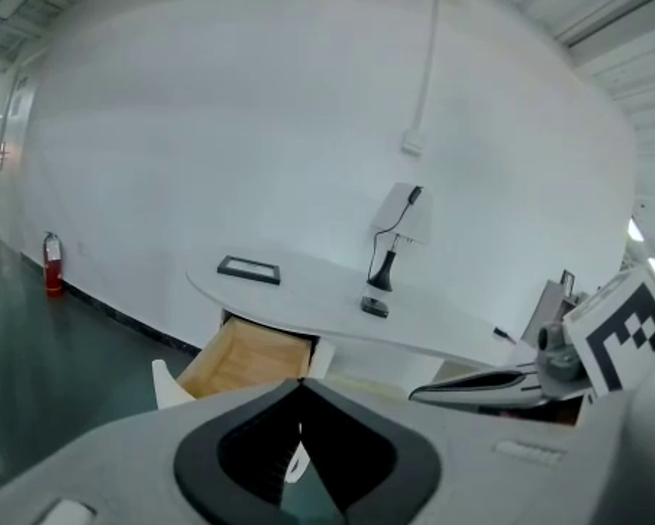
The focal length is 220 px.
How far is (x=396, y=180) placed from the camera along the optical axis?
87.6 cm

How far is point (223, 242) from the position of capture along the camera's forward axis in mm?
919

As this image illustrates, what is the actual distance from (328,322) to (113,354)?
123.9 centimetres

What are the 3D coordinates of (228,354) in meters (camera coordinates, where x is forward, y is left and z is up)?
(0.523, 0.265, -0.249)

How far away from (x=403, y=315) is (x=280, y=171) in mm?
717

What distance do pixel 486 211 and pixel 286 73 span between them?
3.515 feet

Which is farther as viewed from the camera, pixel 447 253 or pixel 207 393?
pixel 447 253

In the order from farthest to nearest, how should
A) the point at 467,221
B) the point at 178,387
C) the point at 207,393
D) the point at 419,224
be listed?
the point at 467,221 > the point at 419,224 > the point at 207,393 > the point at 178,387

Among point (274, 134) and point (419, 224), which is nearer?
point (419, 224)

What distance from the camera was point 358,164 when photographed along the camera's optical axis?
2.830 ft

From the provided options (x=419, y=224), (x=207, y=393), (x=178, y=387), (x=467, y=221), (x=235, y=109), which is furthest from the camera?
(x=467, y=221)

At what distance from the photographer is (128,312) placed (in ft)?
3.258

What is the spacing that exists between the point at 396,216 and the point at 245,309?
52.8 cm

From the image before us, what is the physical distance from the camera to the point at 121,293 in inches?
38.12

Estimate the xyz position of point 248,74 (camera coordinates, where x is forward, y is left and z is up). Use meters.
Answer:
(0.770, 0.328, 0.845)

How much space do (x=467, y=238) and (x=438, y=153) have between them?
1.299 feet

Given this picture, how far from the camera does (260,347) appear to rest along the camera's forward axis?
552 millimetres

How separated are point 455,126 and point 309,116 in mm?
637

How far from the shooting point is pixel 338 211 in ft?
2.949

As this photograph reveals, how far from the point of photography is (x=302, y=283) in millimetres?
580

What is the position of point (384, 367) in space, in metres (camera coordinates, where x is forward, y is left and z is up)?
(1.055, -0.304, -0.539)

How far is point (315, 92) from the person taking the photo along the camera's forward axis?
31.37 inches
